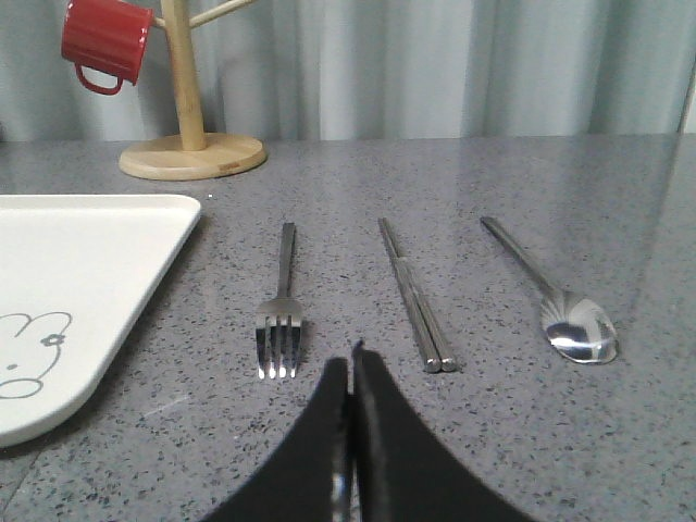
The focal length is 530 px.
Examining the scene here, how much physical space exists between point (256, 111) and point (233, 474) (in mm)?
517

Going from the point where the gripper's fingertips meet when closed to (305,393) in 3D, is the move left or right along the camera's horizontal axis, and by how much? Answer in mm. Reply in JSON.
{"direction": "left", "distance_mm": 21}

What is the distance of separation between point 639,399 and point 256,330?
7.27 inches

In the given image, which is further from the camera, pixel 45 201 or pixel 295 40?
pixel 295 40

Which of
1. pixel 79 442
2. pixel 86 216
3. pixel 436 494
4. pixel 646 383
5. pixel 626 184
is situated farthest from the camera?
pixel 626 184

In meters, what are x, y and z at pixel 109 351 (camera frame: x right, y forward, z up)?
(-0.109, 0.249, -0.048)

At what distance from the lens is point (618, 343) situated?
277 millimetres

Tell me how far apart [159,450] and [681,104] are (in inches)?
27.74

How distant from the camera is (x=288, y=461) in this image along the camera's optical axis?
0.075 meters

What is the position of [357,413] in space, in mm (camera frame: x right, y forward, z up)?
(2, 89, -27)

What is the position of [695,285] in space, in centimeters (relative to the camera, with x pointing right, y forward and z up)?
(21.3, 32.9, -2.3)

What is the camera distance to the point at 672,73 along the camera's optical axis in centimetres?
63.9

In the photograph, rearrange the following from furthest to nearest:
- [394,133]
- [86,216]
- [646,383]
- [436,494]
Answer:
[394,133] > [86,216] > [646,383] > [436,494]

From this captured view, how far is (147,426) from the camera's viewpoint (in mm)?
225

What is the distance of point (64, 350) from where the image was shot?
10.64 inches

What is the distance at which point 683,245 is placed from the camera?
379mm

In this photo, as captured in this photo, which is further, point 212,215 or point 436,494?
point 212,215

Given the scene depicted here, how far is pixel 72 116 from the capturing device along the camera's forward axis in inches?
26.30

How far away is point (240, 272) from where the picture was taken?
348 millimetres

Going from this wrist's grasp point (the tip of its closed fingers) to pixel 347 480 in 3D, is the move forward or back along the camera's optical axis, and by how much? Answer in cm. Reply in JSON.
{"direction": "back", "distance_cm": 4.7}

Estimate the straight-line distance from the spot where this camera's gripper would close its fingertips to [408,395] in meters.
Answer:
0.132

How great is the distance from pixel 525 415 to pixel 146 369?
0.576ft

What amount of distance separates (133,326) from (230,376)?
0.244ft

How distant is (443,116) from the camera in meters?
0.655

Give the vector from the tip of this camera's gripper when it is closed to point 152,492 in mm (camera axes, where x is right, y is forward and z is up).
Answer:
(-72, 79, -56)

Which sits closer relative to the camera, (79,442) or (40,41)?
(79,442)

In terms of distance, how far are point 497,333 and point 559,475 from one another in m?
0.092
